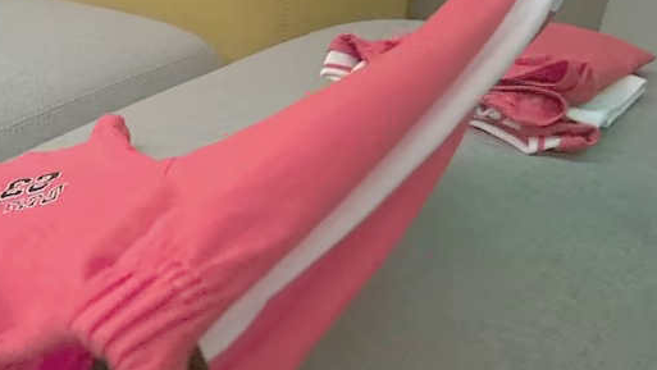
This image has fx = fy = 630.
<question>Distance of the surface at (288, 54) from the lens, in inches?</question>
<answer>24.4 in</answer>
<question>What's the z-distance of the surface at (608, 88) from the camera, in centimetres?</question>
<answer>48.7 cm</answer>
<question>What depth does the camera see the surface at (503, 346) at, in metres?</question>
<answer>0.268 m</answer>
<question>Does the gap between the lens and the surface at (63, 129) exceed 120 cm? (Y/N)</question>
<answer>N</answer>
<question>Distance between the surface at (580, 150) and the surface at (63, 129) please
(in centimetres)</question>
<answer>44.3 cm</answer>
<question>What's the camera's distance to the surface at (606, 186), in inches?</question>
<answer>15.5 in</answer>
